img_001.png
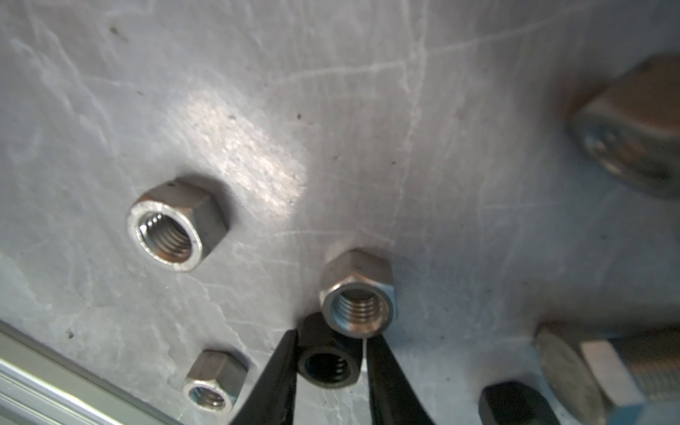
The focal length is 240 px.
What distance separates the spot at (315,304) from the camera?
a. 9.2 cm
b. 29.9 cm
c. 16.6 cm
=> a
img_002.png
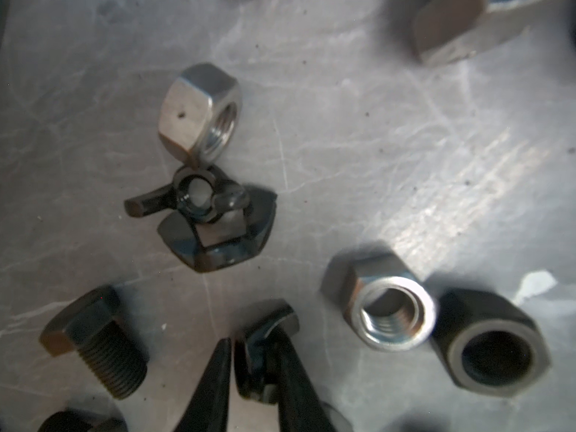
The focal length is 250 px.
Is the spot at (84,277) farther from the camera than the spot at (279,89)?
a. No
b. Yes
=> b
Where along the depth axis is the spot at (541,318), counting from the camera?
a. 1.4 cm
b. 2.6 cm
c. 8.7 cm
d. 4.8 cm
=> c
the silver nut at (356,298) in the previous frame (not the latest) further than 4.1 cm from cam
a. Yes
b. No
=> a
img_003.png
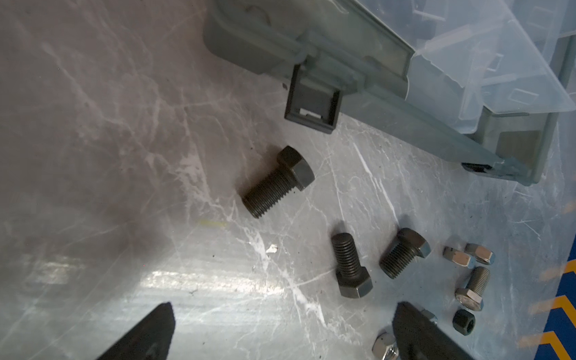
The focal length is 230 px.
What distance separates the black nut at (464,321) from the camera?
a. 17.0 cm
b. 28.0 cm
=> b
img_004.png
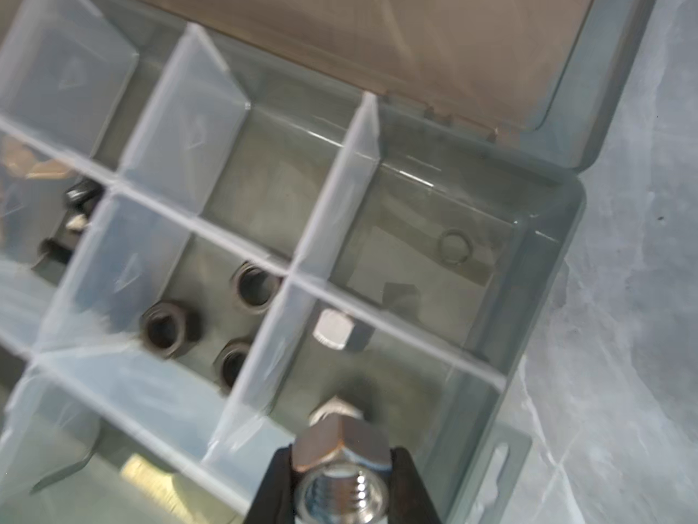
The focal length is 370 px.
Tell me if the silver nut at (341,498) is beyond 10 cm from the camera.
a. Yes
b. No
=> b
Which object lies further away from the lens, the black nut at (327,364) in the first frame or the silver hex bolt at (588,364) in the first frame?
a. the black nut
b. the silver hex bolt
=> a
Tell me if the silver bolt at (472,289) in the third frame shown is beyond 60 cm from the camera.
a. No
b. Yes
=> a
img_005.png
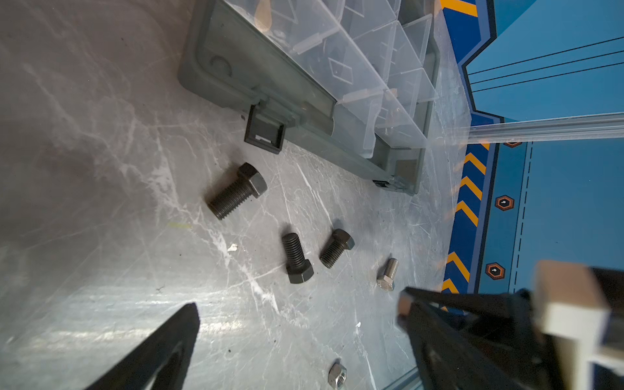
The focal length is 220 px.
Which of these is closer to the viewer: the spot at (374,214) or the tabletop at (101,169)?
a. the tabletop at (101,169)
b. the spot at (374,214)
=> a
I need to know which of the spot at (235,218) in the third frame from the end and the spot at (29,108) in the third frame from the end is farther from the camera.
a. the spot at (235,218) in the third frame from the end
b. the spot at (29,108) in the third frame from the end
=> a
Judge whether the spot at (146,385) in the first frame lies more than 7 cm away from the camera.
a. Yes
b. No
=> a
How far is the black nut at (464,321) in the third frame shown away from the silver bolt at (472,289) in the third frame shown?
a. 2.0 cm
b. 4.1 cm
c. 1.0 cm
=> b
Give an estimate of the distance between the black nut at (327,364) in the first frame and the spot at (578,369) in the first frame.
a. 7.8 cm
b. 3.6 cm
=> a
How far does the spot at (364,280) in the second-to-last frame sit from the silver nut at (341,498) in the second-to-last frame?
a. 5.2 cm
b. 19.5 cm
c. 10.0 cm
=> c
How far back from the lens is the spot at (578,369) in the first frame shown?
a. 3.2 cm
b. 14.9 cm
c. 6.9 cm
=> c
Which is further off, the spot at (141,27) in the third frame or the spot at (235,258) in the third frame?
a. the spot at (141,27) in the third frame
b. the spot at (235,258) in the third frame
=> b
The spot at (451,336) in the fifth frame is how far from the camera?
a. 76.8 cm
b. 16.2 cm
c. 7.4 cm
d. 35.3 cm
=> c
